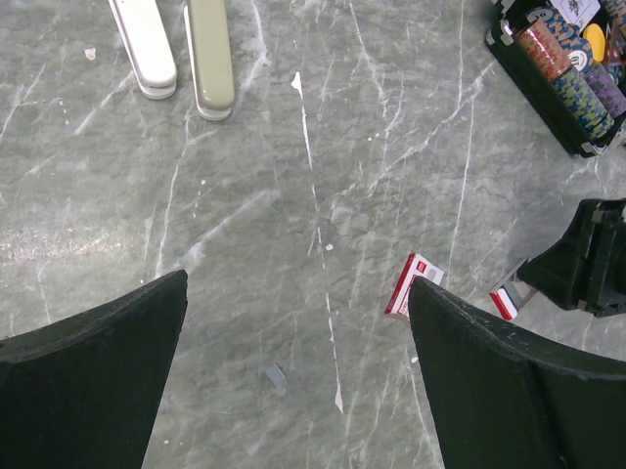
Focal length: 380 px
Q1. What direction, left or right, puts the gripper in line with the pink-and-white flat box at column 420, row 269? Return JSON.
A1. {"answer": "right"}

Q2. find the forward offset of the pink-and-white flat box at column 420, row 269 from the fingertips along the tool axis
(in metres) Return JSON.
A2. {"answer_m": 0.138}

